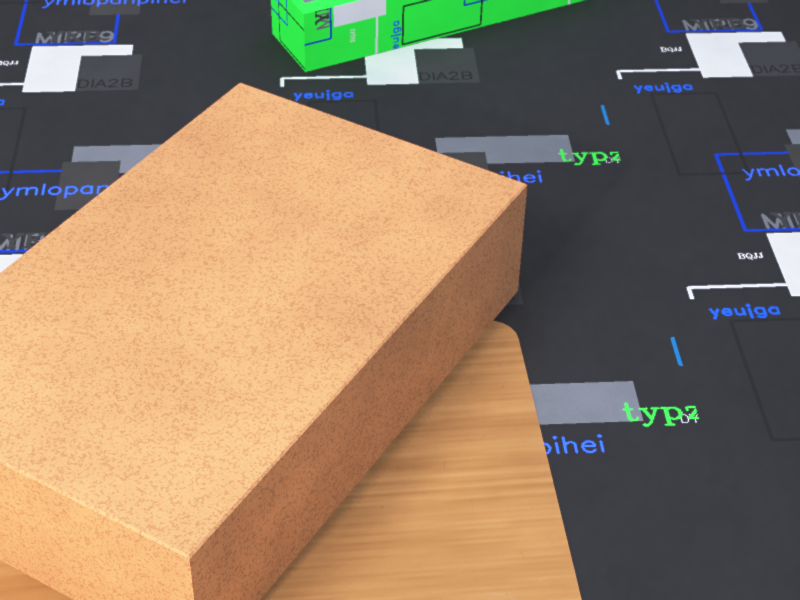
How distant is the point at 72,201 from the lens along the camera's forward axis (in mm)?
697

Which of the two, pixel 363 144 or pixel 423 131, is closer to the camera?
pixel 363 144

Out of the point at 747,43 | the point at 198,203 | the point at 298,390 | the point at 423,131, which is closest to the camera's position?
the point at 298,390

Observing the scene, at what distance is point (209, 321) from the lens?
1.794ft

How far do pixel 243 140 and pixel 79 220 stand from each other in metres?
0.082

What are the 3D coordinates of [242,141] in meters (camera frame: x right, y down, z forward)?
(-0.066, -0.067, 0.634)

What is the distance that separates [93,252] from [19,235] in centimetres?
11.6

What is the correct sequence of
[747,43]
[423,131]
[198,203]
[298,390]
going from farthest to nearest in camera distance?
[747,43], [423,131], [198,203], [298,390]

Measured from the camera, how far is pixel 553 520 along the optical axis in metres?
0.555

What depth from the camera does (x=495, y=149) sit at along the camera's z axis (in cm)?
73.5

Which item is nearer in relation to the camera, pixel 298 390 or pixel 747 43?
pixel 298 390

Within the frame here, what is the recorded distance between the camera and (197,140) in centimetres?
63.4

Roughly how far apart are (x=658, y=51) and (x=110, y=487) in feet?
1.449

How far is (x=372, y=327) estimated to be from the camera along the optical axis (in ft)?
1.791

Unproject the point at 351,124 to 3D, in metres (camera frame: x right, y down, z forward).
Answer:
(-0.021, -0.075, 0.645)

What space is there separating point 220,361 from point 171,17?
0.349 meters

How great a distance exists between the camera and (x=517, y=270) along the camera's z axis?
0.642 meters

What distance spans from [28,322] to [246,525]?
11.9 cm

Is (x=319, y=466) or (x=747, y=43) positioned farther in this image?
(x=747, y=43)

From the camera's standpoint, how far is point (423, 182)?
614 mm

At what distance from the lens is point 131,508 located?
0.479 meters

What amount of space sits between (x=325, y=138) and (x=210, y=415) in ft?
0.554

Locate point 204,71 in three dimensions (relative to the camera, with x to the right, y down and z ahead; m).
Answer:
(-0.102, -0.119, 0.784)
